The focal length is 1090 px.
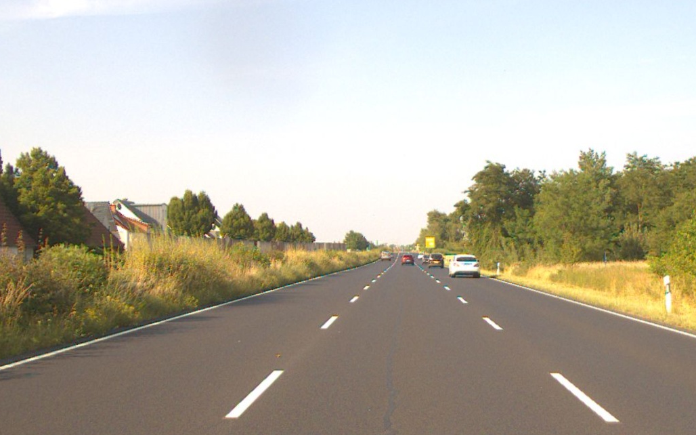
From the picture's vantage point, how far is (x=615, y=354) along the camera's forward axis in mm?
16552

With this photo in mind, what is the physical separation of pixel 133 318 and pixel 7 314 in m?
4.66

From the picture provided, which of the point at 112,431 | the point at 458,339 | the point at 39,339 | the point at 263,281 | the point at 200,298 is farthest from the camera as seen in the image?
the point at 263,281

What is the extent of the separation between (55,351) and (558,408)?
8.91 metres

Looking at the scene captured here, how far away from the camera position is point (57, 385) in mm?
12611

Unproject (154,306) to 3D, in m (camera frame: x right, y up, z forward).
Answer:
(-4.45, -1.97, 25.67)

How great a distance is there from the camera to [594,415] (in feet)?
33.7

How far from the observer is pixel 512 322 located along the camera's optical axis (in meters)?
23.8

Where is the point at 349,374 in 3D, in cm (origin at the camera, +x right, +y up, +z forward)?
(1, -189, 1383)

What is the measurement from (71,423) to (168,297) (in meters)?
18.7

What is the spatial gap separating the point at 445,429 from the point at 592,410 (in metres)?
1.89

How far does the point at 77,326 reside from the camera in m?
19.3

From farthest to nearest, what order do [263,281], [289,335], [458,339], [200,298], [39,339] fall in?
[263,281] → [200,298] → [289,335] → [458,339] → [39,339]

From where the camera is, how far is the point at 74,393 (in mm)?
11953

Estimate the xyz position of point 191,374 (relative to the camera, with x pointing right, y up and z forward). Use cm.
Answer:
(-194, -185, 1370)

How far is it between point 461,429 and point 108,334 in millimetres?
12059

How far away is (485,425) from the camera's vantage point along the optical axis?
971 cm

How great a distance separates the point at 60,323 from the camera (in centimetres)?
1910

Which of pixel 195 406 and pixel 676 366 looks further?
pixel 676 366

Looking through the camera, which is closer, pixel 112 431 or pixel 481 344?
pixel 112 431

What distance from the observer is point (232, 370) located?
14.4 m

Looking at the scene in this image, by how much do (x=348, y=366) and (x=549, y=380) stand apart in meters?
3.02

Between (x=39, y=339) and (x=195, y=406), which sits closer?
(x=195, y=406)
